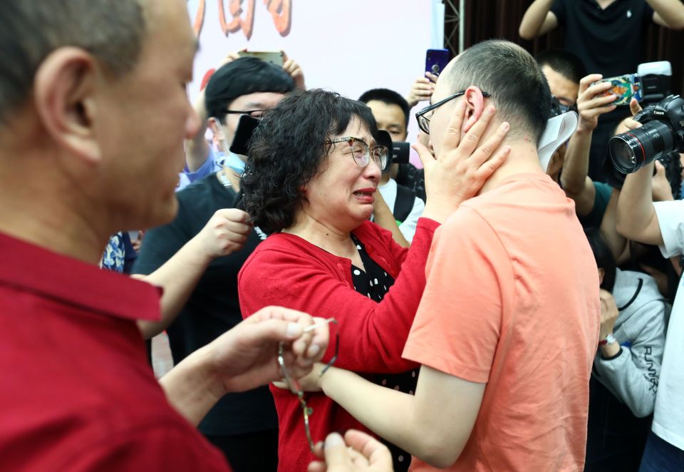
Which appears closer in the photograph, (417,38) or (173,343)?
(173,343)

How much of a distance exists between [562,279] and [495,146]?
0.30 meters

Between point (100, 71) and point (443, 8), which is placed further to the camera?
point (443, 8)

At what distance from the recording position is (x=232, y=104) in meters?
2.09

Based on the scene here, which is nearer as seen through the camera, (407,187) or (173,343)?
(173,343)

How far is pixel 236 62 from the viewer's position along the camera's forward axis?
214 centimetres

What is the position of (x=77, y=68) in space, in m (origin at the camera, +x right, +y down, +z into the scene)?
(-0.24, -0.15, 0.55)

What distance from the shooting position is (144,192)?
0.65 meters

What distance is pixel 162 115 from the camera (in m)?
0.63

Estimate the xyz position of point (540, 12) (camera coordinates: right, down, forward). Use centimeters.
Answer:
(108, -121, 336)

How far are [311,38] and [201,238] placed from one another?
10.5 ft

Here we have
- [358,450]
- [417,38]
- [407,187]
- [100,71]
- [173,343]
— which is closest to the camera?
[100,71]

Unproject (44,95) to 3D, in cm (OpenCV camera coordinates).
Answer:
(-26, -12, 54)

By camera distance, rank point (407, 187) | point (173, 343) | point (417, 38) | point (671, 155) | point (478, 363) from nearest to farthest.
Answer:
point (478, 363) → point (173, 343) → point (671, 155) → point (407, 187) → point (417, 38)

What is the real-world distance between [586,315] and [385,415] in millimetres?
441

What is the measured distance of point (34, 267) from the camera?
555 mm

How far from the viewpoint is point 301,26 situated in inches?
182

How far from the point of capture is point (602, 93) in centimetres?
226

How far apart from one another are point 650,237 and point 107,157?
6.60 feet

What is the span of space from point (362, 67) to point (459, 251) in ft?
10.7

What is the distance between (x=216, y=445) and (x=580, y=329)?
1137mm

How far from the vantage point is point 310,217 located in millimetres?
1602

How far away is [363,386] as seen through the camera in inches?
50.2
